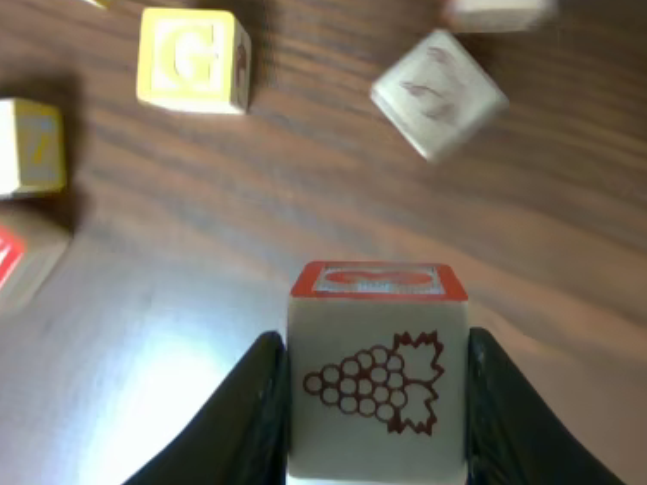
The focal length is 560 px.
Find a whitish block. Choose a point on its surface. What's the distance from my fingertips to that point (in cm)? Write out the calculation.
Where the fingertips would meet: pixel (365, 379), depth ≈ 9.5 cm
Whitish block: pixel (377, 313), depth ≈ 8.7 cm
Ahead = object depth - fingertip depth = 8.7 - 9.5 = -0.8 cm
Right of the fingertips ≈ 0.2 cm
Down from the fingertips ≈ -1.3 cm
Straight-line distance = √(ahead² + right² + down²) = √((-0.8)² + 0.2² + (-1.3)²) = 1.5 cm
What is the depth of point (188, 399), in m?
0.208
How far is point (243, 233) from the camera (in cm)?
20.9
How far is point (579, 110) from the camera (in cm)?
21.2
